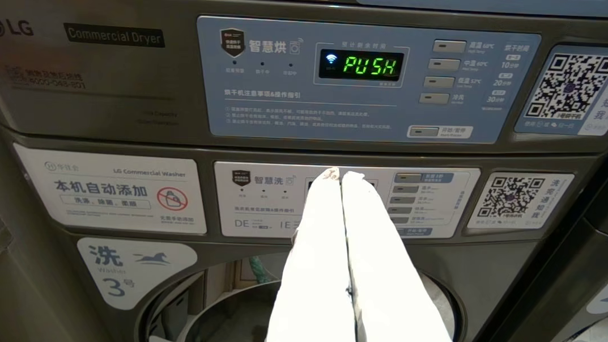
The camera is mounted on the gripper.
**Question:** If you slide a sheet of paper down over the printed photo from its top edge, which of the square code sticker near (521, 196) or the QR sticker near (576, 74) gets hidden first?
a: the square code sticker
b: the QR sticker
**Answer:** b

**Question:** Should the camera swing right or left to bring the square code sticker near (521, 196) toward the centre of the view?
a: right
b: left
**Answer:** a

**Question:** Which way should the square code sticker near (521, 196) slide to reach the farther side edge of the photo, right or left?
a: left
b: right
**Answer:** a

